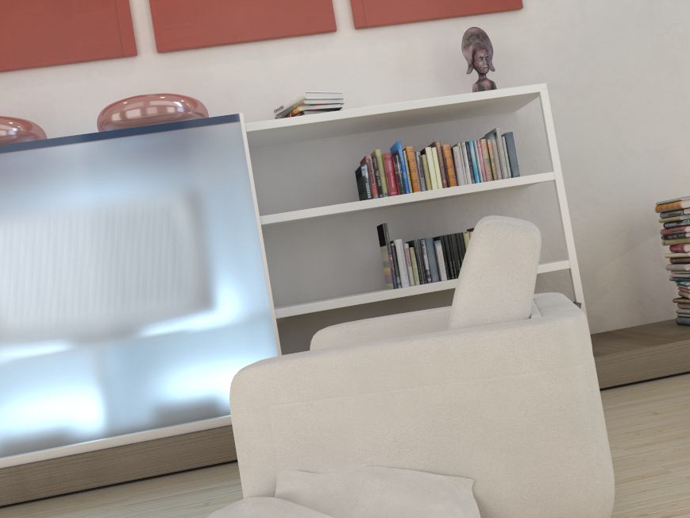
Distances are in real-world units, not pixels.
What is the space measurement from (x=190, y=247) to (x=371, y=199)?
0.95 m

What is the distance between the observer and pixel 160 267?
316 centimetres

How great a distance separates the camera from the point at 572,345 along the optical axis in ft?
5.44

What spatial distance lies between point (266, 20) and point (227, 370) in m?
1.97

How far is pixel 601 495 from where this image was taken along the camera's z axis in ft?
5.44

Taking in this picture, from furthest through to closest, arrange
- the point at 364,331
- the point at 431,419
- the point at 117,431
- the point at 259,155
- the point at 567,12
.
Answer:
the point at 567,12 > the point at 259,155 > the point at 117,431 > the point at 364,331 > the point at 431,419

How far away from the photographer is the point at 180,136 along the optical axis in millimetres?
3192

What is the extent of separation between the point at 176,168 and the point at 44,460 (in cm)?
140

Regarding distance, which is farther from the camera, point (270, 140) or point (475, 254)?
point (270, 140)

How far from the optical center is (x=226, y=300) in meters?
3.20

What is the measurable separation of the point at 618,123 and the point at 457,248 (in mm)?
1402

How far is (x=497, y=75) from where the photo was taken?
161 inches

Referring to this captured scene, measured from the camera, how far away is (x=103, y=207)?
3140mm

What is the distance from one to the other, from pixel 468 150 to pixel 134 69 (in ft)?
6.13

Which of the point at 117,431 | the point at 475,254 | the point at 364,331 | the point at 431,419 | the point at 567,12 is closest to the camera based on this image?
the point at 431,419

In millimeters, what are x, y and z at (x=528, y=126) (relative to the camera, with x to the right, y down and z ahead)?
(1074, -774, 4112)

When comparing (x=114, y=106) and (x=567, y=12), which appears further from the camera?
(x=567, y=12)

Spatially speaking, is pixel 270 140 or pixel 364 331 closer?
pixel 364 331

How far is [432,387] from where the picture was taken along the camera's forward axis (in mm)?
1704

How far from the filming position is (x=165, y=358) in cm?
315

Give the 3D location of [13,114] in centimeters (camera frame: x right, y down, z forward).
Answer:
(-178, -78, 376)

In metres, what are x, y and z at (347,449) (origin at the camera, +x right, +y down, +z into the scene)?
(0.01, 0.47, 1.75)

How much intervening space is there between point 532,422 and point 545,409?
42mm
